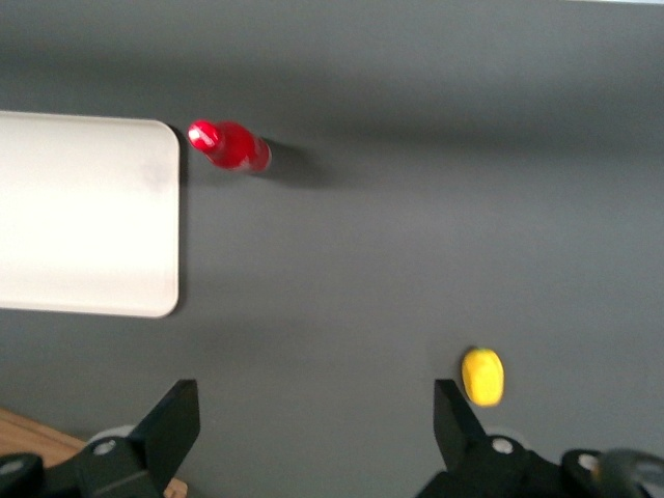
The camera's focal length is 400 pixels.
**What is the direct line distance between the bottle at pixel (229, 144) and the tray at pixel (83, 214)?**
In the real scene, the bottle at pixel (229, 144) and the tray at pixel (83, 214) are separated by 29.5 cm, point to point.

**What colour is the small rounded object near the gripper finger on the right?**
Bright yellow

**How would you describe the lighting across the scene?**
Dim and uneven, with soft shadows

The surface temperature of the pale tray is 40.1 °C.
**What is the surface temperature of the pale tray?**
The pale tray's surface temperature is 40.1 °C.

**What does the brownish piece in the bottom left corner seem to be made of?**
It seems to be made of wood.

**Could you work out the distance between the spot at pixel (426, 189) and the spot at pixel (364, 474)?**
The spot at pixel (426, 189) and the spot at pixel (364, 474) sit about 43.6 cm from each other.

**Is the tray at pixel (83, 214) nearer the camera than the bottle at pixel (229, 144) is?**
Nope.

